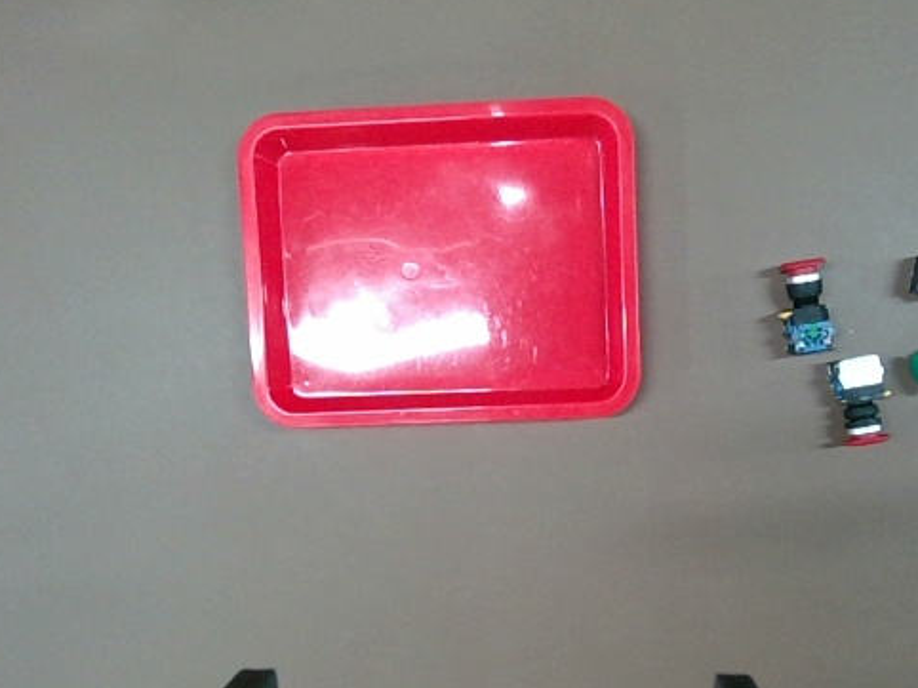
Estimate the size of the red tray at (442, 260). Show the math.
True span ≈ 33.0 cm
Opposite edges: (246, 273), (634, 255)
Span in pixels = √((634 - 246)² + (273 - 255)²) = 388 px
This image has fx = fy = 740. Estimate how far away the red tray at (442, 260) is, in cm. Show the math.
Distance = focal length · true span / span in pixels = 740 · 33.0 / 388 = 62.9 cm
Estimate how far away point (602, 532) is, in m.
0.67
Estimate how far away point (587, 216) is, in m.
0.64
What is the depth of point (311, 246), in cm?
65.1
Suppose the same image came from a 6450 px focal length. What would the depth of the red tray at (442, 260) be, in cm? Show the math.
Distance = focal length · true span / span in pixels = 6450 · 33.0 / 388 = 548.6 cm
